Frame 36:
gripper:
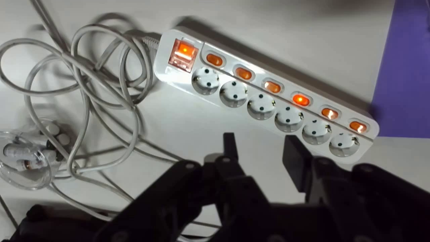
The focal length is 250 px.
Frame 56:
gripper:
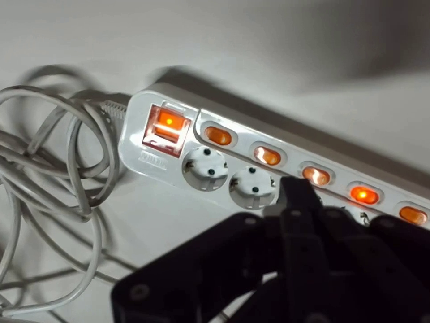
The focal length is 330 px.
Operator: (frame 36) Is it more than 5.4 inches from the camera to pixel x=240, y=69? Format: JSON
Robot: {"value": true}
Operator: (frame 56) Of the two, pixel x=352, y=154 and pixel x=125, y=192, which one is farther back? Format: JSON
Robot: {"value": "pixel x=125, y=192"}
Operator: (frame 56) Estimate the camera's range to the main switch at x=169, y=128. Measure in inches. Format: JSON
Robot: {"value_in": 10.5}
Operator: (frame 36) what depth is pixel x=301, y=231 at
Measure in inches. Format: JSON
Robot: {"value_in": 3.3}
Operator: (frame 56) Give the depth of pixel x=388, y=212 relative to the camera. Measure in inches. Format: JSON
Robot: {"value_in": 10.2}
